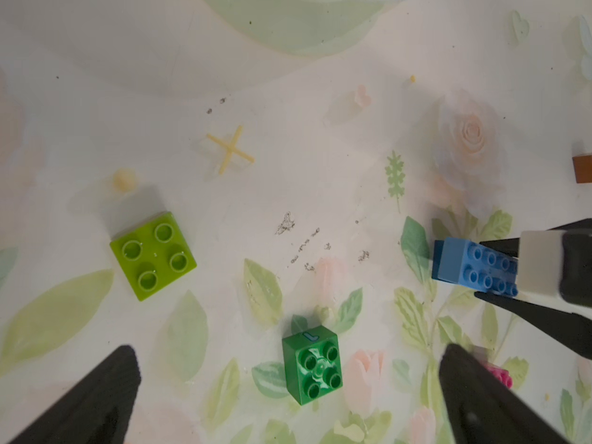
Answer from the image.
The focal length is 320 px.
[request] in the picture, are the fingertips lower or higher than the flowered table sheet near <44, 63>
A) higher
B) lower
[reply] B
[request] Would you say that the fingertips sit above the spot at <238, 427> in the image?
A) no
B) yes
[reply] B
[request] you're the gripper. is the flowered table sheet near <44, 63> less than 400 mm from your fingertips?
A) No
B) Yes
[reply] B
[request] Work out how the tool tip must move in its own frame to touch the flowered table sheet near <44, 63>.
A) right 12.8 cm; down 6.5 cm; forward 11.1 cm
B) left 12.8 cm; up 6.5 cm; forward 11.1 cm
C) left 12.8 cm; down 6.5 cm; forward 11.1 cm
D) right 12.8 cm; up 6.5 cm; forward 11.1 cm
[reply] B
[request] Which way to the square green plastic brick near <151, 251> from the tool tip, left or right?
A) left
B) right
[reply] A
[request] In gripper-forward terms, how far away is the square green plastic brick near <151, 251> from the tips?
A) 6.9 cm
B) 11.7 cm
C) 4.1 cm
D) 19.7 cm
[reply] A
